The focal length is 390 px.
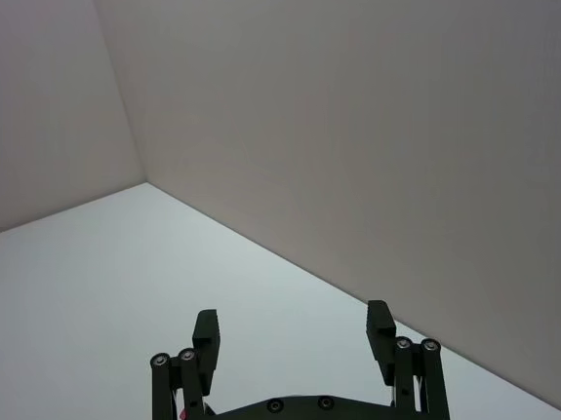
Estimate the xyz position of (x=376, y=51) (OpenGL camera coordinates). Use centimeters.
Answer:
(8.1, 13.5, -32.1)

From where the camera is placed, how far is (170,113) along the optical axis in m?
0.668

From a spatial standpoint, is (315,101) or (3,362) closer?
(315,101)

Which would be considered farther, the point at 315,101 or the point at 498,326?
the point at 315,101

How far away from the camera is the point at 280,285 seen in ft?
1.692

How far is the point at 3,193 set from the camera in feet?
2.385

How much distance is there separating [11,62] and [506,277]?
80.9cm

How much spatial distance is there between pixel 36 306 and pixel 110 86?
1.488 ft

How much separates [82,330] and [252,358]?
229mm

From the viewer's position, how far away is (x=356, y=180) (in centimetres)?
40.2

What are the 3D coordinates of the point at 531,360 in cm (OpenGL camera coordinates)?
(21.5, -12.9, -32.6)

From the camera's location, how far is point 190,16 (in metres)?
0.503

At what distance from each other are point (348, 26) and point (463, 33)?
0.104m

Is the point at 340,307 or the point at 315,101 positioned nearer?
the point at 315,101

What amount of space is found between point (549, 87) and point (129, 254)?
1.902 feet

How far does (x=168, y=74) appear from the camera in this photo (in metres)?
0.615

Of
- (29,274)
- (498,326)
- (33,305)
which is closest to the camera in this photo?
(498,326)

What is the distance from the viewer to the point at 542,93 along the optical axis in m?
0.241

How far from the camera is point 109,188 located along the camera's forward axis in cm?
84.1

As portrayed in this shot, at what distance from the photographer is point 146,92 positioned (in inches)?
27.86

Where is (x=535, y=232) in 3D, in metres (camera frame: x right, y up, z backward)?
(0.189, -0.017, -0.281)

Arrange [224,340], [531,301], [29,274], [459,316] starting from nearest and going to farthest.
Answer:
[531,301], [459,316], [224,340], [29,274]

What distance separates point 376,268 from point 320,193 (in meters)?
0.107
